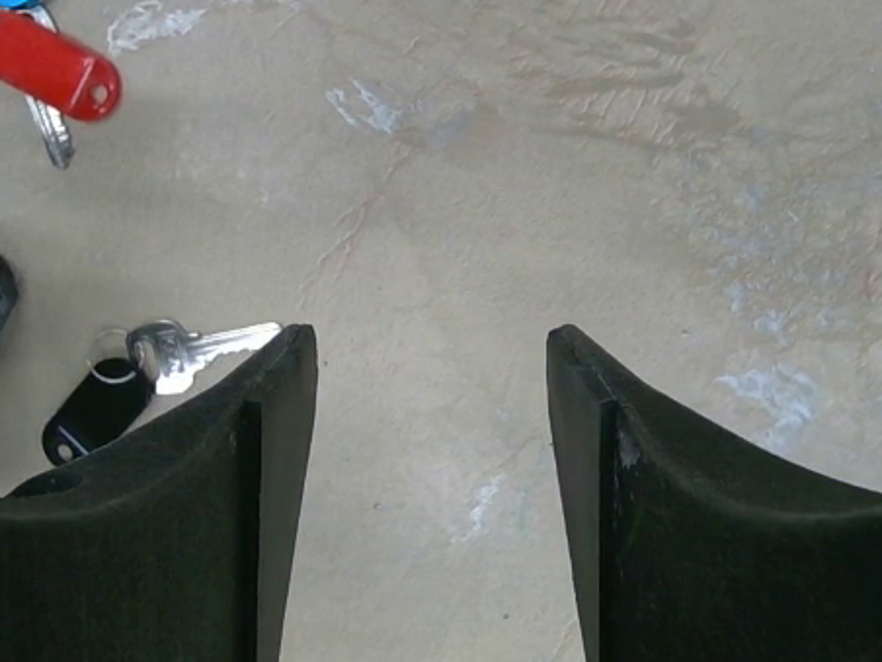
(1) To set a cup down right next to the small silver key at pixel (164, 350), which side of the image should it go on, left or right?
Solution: left
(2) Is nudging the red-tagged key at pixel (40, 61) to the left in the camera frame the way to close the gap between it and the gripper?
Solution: no
